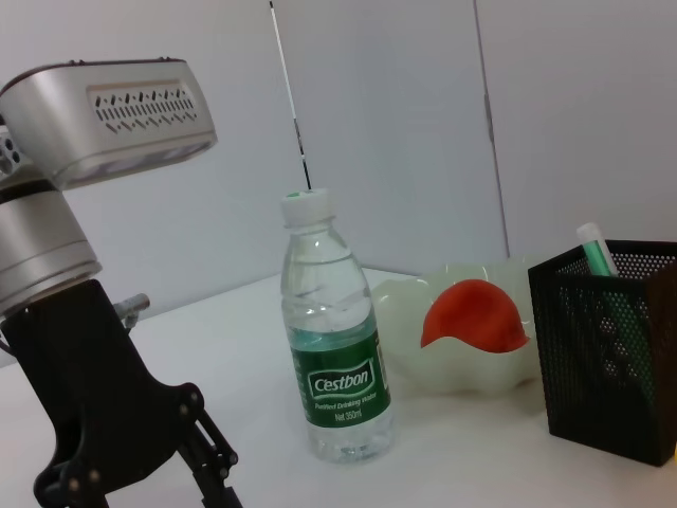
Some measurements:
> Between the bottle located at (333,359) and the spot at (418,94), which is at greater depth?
spot at (418,94)
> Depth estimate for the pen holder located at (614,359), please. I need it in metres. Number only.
0.356
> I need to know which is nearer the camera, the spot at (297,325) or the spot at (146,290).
spot at (297,325)
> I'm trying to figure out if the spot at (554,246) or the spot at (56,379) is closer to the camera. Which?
spot at (56,379)
